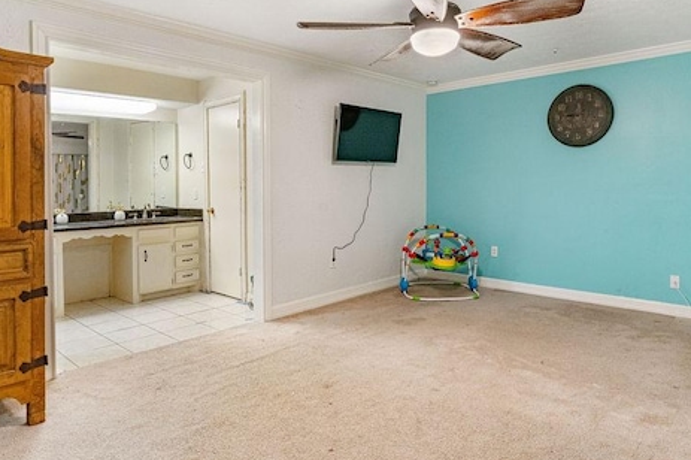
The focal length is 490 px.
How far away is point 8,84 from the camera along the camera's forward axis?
7.57 ft

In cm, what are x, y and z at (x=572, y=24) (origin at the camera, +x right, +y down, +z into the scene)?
(166, -150, 346)

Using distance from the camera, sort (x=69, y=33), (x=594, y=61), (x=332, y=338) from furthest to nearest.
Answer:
1. (x=594, y=61)
2. (x=332, y=338)
3. (x=69, y=33)

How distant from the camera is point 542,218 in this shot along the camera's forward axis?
193 inches

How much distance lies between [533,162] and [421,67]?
1495 mm

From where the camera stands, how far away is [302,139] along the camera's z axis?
4.44 m

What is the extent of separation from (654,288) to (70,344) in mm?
4818

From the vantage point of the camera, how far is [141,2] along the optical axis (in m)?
3.10

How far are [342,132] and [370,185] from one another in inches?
29.4

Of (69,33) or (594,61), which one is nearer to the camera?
(69,33)

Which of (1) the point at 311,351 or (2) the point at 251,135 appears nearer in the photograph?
(1) the point at 311,351

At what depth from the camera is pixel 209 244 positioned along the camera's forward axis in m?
5.42

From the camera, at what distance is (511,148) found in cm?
509

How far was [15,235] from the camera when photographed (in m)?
2.35

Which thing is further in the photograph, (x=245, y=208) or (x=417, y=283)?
(x=417, y=283)

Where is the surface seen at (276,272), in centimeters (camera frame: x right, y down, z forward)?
(-59, 37, 430)

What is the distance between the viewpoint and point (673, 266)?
13.5ft

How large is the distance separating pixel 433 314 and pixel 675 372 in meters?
1.89

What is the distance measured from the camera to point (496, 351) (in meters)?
3.32

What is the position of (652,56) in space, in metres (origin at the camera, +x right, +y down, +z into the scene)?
(2.66, -1.50, 4.07)

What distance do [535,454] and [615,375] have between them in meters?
1.16

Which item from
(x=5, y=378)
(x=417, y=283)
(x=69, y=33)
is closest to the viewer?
(x=5, y=378)

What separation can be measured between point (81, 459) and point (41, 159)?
4.54 ft
